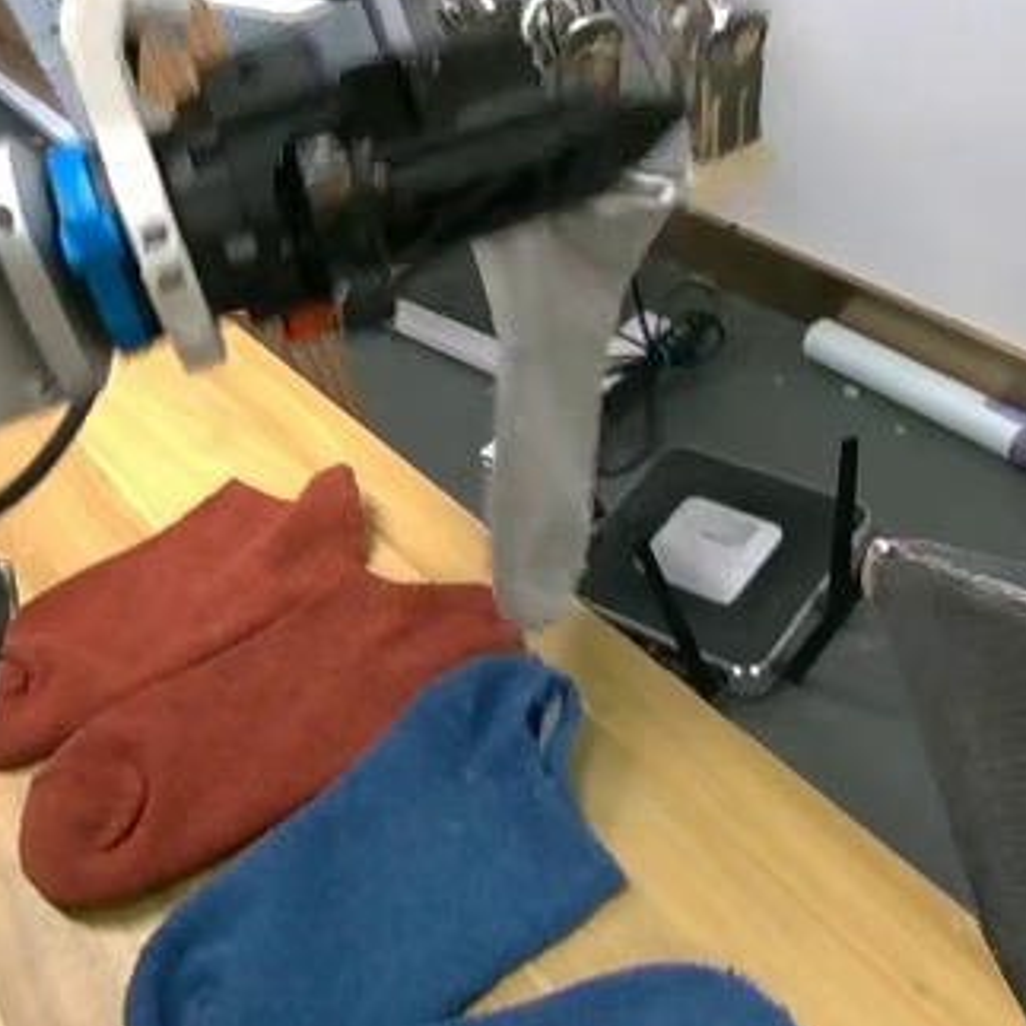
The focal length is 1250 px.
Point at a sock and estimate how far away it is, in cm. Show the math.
Location: (449, 862)
Opposite edges: (301, 811), (452, 1011)
Size in pixels = sqrt((452 - 301)^2 + (1011 - 811)^2) = 251 px
True size: about 7.9 cm
Depth = focal length * true size / size in pixels = 1250 * 7.9 / 251 = 39.3 cm
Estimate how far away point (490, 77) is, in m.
0.287
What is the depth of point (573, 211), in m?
0.297
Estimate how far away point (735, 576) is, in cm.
115.7
